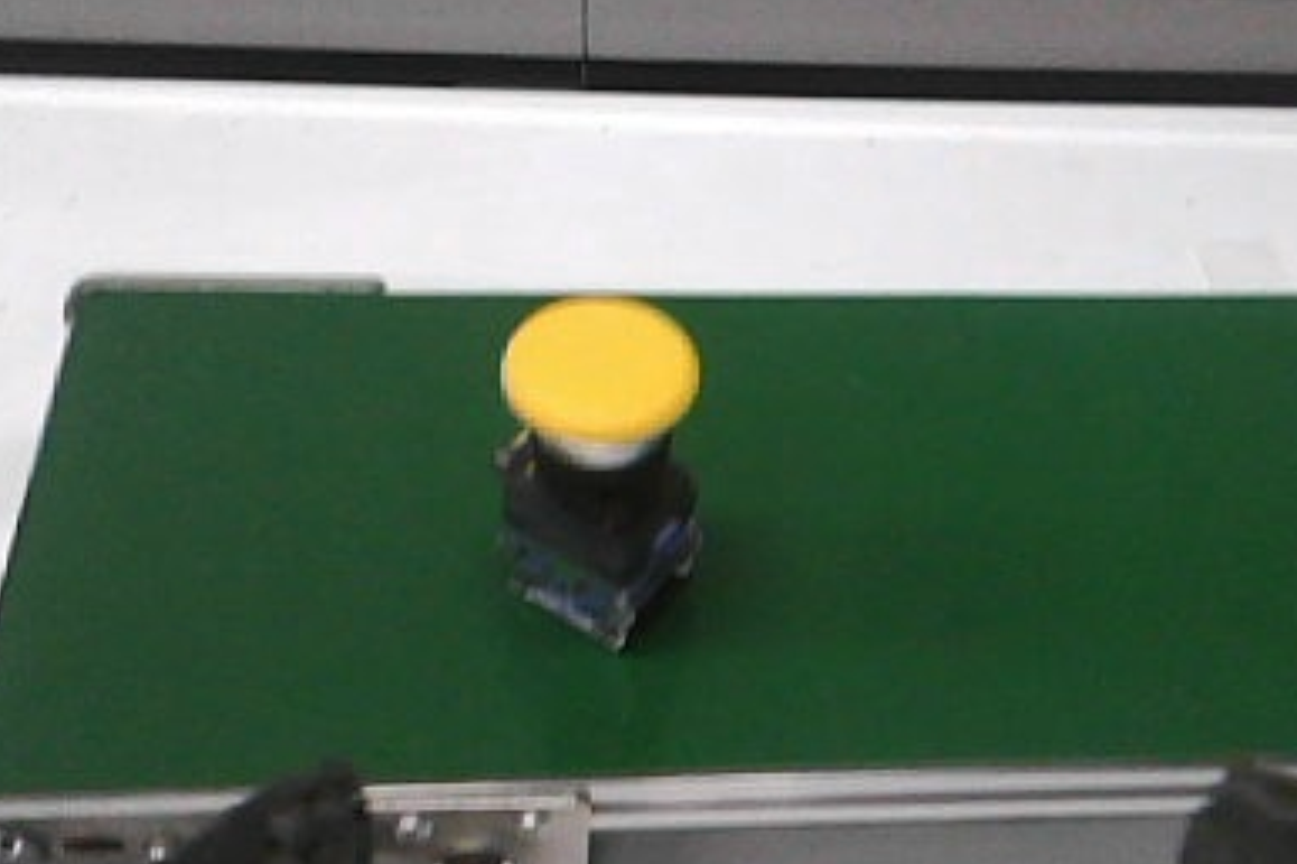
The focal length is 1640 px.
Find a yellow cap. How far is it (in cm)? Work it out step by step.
Location: (599, 368)
Endpoints: (502, 369), (697, 369)
Span in pixels = 697 - 502 = 195 px
Actual span: about 3.8 cm
Depth = focal length * actual span / span in pixels = 1640 * 3.8 / 195 = 32.0 cm
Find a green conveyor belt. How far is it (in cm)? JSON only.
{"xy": [1026, 529], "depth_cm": 39.9}
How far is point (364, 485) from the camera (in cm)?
38.9
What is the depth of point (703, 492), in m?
0.40
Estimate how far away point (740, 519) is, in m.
0.39
